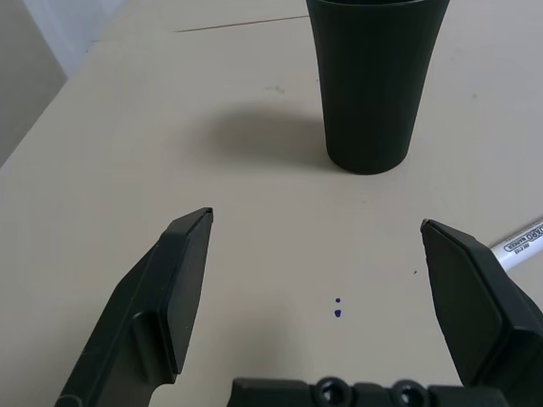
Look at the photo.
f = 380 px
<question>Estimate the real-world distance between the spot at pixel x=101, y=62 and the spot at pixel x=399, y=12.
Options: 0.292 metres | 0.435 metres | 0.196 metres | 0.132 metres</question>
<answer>0.435 metres</answer>
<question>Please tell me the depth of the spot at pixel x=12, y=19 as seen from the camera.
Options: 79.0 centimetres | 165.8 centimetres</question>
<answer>79.0 centimetres</answer>
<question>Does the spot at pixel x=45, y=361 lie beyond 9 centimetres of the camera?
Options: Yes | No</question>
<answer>Yes</answer>
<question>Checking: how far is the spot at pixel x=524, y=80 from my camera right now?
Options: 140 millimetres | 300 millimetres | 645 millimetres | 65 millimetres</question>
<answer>300 millimetres</answer>
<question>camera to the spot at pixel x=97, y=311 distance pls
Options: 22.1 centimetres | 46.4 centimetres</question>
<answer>22.1 centimetres</answer>
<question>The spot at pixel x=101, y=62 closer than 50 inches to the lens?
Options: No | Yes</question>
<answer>Yes</answer>
